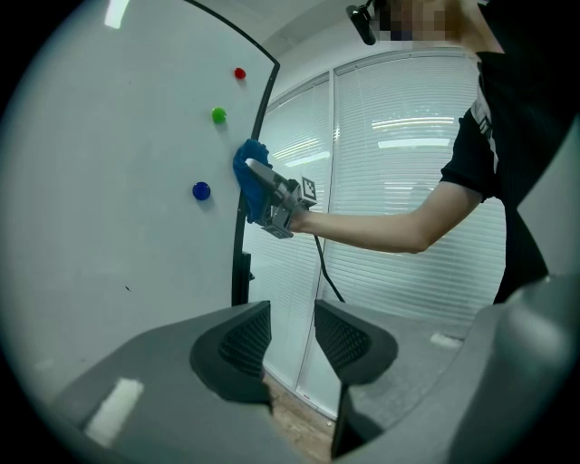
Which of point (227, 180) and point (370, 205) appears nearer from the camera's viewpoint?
point (227, 180)

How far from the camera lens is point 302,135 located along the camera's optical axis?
0.798 metres

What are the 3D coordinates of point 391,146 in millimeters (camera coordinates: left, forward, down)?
(-444, 466, -378)

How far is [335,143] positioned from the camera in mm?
643

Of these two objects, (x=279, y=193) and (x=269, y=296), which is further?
(x=269, y=296)

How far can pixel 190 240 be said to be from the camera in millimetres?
210

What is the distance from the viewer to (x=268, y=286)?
3.056 ft

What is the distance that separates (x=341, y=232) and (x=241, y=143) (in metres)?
0.295

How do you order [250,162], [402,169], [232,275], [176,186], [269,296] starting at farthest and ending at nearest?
[269,296], [402,169], [232,275], [250,162], [176,186]

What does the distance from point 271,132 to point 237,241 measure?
3.747ft

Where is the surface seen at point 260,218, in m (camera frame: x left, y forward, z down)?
(0.068, 0.294, -0.028)

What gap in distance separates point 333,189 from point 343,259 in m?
0.347

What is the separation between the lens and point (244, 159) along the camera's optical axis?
0.757ft

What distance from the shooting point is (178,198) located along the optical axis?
185 millimetres

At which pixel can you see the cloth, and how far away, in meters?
[251,191], 0.251 meters

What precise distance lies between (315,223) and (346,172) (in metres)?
0.449

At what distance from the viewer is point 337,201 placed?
25.15 inches

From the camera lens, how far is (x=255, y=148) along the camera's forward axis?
0.246 metres
